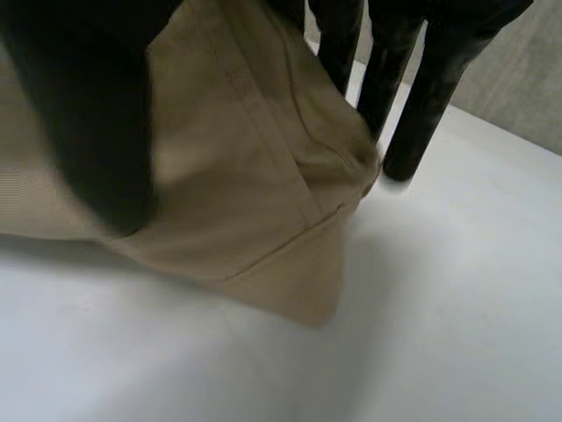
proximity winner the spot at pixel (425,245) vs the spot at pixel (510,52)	the spot at pixel (425,245)
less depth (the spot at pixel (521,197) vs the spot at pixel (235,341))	the spot at pixel (235,341)
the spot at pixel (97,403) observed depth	100 millimetres
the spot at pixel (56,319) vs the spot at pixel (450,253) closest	the spot at pixel (56,319)
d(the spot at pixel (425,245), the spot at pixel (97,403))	175 millimetres
